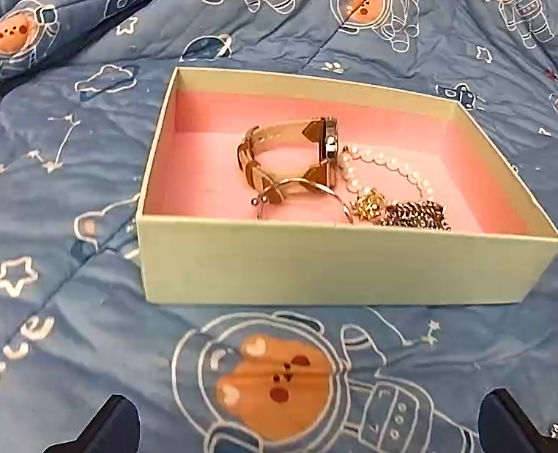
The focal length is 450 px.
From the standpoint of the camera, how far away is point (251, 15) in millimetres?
399

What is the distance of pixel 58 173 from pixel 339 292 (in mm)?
174

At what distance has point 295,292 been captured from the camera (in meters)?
0.196

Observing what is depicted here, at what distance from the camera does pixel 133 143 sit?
0.281m

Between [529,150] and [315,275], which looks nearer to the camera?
[315,275]

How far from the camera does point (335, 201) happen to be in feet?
0.875

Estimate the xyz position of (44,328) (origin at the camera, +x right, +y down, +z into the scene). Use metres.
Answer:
(-0.100, 0.040, 0.168)

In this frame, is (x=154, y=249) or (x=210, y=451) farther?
(x=154, y=249)

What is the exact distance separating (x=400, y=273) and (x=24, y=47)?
324 millimetres

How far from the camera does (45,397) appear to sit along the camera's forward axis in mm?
144

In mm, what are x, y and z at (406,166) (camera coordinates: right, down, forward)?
(87, -42, 300)

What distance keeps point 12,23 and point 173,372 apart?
308 mm

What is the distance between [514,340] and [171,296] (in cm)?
17.1

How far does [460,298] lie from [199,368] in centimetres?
13.3

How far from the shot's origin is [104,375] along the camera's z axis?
0.158 metres

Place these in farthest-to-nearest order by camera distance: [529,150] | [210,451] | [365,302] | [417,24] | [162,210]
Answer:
[417,24]
[529,150]
[162,210]
[365,302]
[210,451]

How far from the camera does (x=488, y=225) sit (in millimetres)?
264

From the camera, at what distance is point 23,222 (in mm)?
209

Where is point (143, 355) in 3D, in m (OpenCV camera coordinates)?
(-0.055, 0.050, 0.168)

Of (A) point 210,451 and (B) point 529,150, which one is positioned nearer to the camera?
(A) point 210,451

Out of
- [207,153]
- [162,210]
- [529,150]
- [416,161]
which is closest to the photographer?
[162,210]

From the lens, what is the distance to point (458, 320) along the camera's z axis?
0.208 meters

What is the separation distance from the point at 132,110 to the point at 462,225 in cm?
24.2
